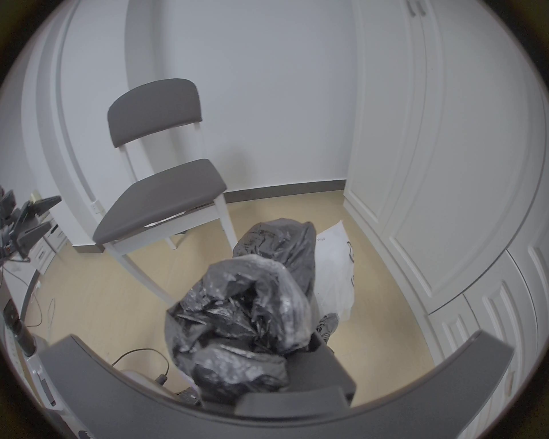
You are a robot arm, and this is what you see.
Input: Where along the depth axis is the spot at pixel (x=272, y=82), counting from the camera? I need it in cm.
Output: Measured from the camera, the spot at pixel (x=272, y=82) is 63.6 cm away.
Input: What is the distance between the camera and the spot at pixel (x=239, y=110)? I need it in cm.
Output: The spot at pixel (x=239, y=110) sits 71.7 cm from the camera.
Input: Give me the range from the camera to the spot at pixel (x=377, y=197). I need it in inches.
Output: The spot at pixel (x=377, y=197) sits 23.5 in from the camera.
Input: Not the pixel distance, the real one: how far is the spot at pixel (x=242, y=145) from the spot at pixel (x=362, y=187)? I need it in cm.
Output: Straight-line distance, the spot at pixel (x=242, y=145) to the spot at pixel (x=362, y=187): 74.2 cm.
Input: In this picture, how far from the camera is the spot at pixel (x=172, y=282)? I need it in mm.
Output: The spot at pixel (x=172, y=282) lies at roughly 593 mm from the camera.
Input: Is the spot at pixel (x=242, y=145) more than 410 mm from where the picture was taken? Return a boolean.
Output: True
